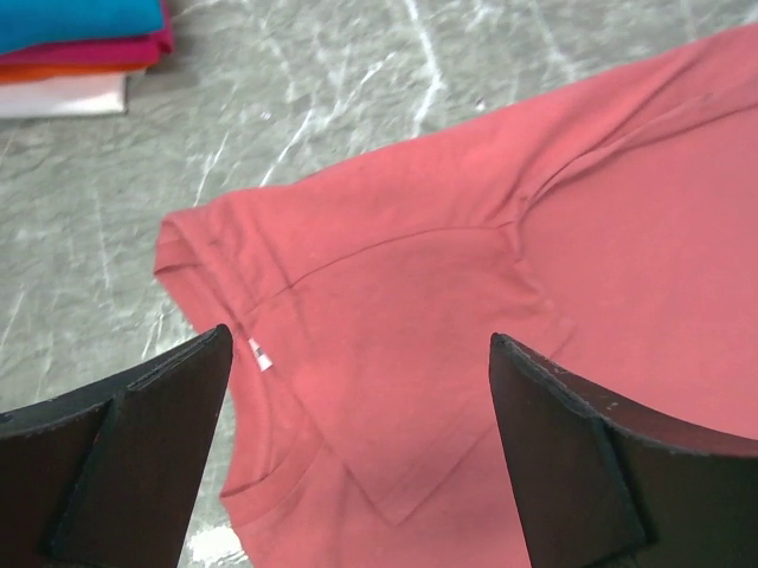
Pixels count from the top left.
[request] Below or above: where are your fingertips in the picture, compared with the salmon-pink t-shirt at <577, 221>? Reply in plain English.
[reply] The fingertips appear below the salmon-pink t-shirt at <577, 221> in the picture.
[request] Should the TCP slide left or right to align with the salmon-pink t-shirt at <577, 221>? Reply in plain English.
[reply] With respect to the fingers, the salmon-pink t-shirt at <577, 221> is located on the right.
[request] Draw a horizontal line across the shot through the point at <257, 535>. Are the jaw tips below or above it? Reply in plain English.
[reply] The jaw tips appear above the point at <257, 535> in the shot.
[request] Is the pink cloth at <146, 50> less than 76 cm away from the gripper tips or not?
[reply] Yes.
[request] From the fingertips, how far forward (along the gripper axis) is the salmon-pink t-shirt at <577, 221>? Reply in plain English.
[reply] The fingertips would draw even with the salmon-pink t-shirt at <577, 221> after a forward move of 195 mm.
